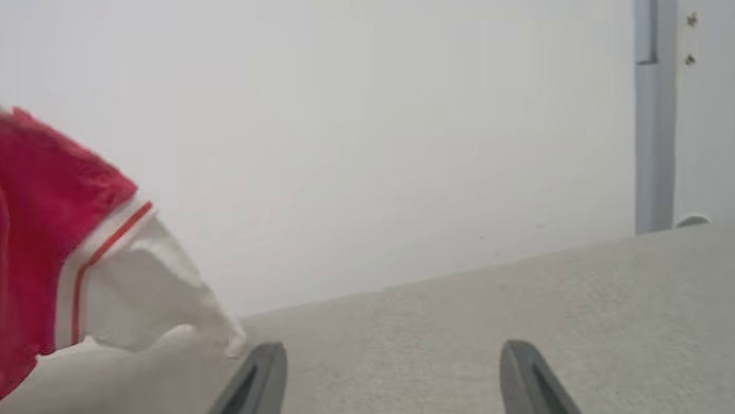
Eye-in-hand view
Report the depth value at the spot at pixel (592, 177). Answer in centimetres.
51.1 centimetres

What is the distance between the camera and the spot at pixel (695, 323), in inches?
10.9 inches

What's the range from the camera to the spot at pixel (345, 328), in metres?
0.355 metres

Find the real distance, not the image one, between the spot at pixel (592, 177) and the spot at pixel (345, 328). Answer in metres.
0.303 metres

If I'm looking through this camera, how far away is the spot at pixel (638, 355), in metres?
0.262 metres

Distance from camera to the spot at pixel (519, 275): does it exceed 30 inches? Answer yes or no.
no

